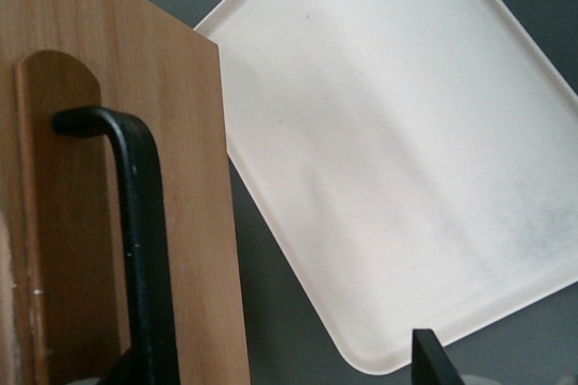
> Find the gripper-frame vertical offset from the pointing axis to the black handle @ (141, 258). In cm, please.
up by 3.9 cm
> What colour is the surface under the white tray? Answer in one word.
Grey
> For the black handle @ (141, 258), what's the left/right correction for the gripper? In cm, please.
left by 3.9 cm
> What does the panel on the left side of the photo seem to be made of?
It seems to be made of wood.
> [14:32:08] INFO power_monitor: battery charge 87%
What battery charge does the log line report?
The log line reports a battery charge of 87%.
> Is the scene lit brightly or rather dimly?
The scene is rather dimly lit, with soft shadows.
